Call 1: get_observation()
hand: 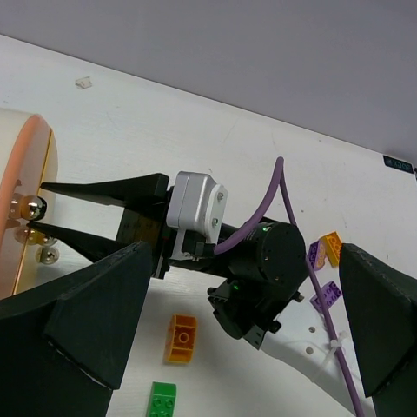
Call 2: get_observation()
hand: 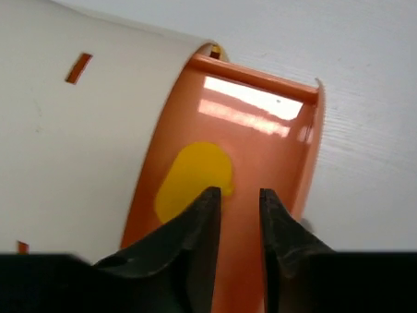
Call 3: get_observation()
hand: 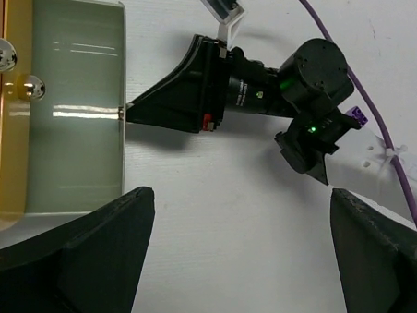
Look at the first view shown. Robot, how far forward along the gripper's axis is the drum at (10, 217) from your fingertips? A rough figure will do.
Looks like 8 cm.
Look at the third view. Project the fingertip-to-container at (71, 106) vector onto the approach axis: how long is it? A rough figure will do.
About 23 cm along the axis.
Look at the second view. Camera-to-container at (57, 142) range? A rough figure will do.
It's about 20 cm away.
